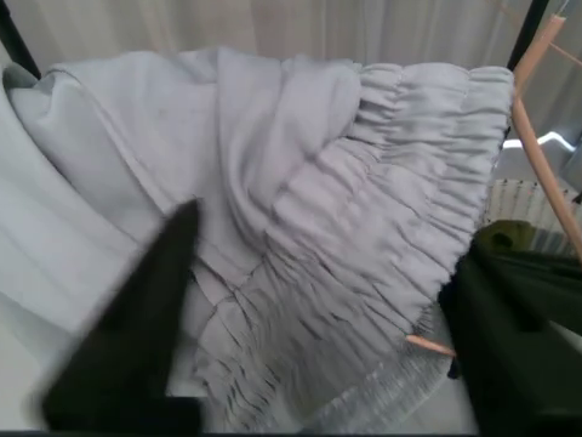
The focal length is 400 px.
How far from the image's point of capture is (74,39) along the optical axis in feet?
3.325

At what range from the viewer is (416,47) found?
130.6 cm

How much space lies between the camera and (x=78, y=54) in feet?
3.418

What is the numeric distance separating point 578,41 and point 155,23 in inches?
56.74

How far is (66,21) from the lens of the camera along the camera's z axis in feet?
3.210

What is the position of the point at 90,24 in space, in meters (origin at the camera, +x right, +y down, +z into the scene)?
(-0.522, -0.505, 1.000)

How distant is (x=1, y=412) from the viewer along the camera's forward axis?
1143mm

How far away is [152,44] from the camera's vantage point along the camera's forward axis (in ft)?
3.527

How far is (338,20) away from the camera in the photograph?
3.819ft

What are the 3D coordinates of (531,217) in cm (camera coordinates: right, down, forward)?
(65.9, -0.1, 110.0)

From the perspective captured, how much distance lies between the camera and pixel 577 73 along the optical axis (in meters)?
1.541

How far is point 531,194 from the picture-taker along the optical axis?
105.9 cm

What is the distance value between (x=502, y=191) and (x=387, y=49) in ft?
1.872

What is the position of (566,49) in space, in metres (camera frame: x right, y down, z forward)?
(0.983, -0.604, 1.439)

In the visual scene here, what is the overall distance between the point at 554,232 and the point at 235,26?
1035mm

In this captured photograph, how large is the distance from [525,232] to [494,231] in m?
0.063
